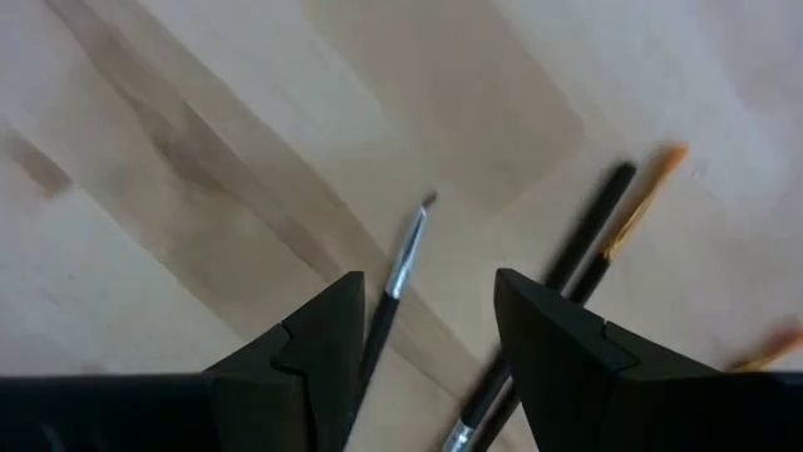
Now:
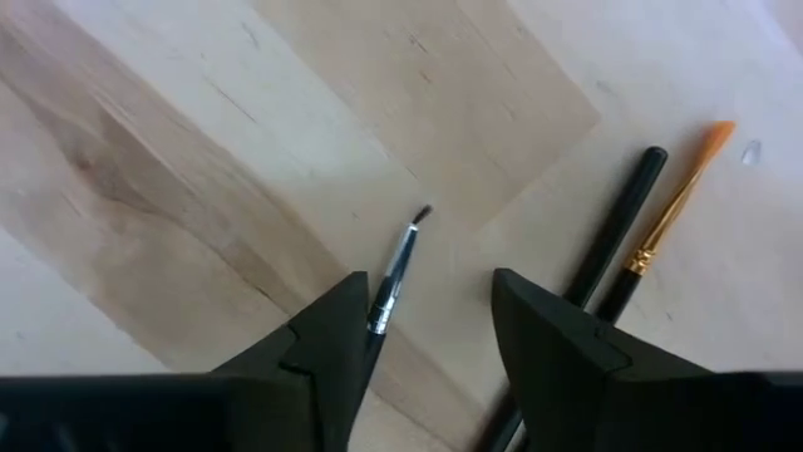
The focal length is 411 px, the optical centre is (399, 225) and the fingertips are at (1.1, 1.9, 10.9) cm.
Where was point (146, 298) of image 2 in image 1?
[208, 260]
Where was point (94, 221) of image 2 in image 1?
[169, 195]
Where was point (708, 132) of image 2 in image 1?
[667, 154]
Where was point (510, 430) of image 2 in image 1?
[500, 380]
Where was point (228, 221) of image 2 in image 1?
[282, 203]
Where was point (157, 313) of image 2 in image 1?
[217, 273]
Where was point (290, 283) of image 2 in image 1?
[331, 254]
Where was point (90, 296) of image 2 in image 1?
[161, 258]
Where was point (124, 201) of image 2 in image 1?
[197, 181]
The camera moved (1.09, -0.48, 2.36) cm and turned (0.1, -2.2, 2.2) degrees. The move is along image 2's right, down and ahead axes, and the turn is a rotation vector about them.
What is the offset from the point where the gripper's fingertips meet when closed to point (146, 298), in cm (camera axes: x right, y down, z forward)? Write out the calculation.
Match in image 1: (208, 260)
Lens distortion: small
Corrected for the turn = (208, 260) rotated by (-0.1, 2.2, -2.2) degrees = (228, 267)
Shift in x = 228 - 146 = 82 px
Pixels from centre = 228 - 399 = -171 px
Depth = (focal length × move right - pixels from centre × move ahead) / shift = (411 × 1.09 - (-171) × 2.36) / 82 = (447.99 - (-403.56)) / 82 = 851.55 / 82 = 10.4 cm
Right of the camera = (x - centre x) × depth / focal length = (146 - 399) × 10.4 / 411 = -6.4 cm
Down from the camera = (y - centre y) × depth / focal length = (298 - 225) × 10.4 / 411 = 1.8 cm
From the fingertips = (right, down, depth) - fingertips = (-6.4, 1.8, 10.4) - (1.1, 1.9, 10.9) = (-7.5, -0.1, -0.5) cm
Is that point where the fingertips would close? no
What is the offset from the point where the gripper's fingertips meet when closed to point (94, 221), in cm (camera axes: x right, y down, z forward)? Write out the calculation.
Match in image 1: (169, 195)
Lens distortion: small
Corrected for the turn = (169, 195) rotated by (-0.1, 2.2, -2.2) degrees = (188, 205)
Shift in x = 188 - 94 = 94 px
Pixels from centre = 188 - 399 = -211 px
Depth = (focal length × move right - pixels from centre × move ahead) / shift = (411 × 1.09 - (-211) × 2.36) / 94 = (447.99 - (-497.96)) / 94 = 945.95 / 94 = 10.1 cm
Right of the camera = (x - centre x) × depth / focal length = (94 - 399) × 10.1 / 411 = -7.5 cm
Down from the camera = (y - centre y) × depth / focal length = (221 - 225) × 10.1 / 411 = -0.1 cm
From the fingertips = (right, down, depth) - fingertips = (-7.5, -0.1, 10.1) - (1.1, 1.9, 10.9) = (-8.6, -2.0, -0.8) cm
Is that point where the fingertips would close? no
